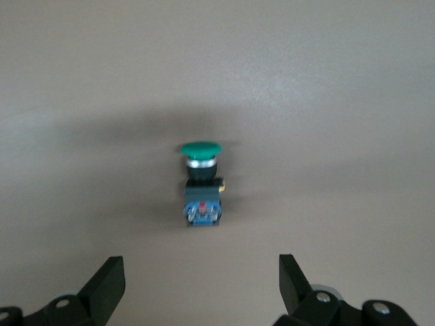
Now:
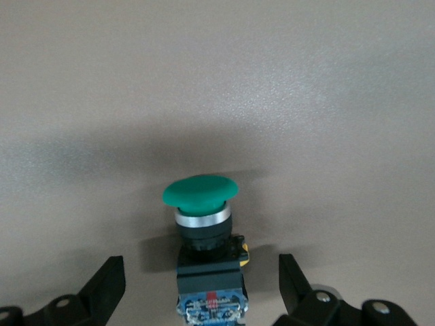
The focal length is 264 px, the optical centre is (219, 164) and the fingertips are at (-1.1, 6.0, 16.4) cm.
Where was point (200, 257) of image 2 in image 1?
[197, 183]
